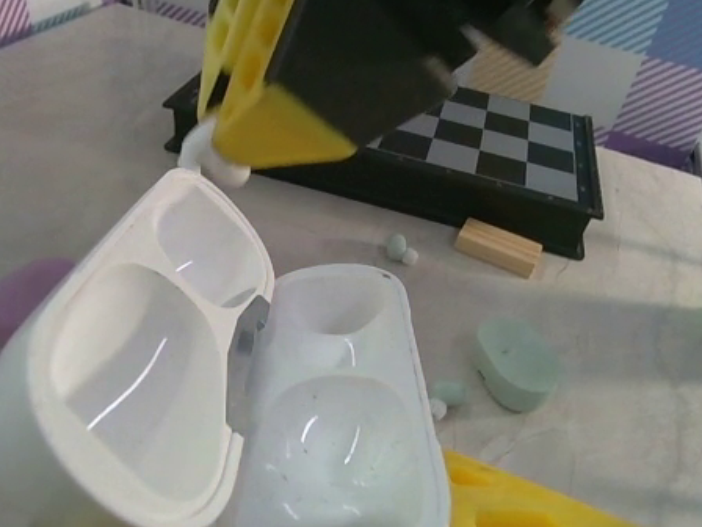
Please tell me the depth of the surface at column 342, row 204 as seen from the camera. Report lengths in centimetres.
about 49.6 centimetres
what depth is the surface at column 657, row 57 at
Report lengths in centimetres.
about 65.3 centimetres
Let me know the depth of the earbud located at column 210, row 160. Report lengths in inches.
about 7.3 inches
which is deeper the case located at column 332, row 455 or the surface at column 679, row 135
the surface at column 679, row 135
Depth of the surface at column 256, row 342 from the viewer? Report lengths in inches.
about 3.1 inches
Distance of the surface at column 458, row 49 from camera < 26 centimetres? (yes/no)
yes
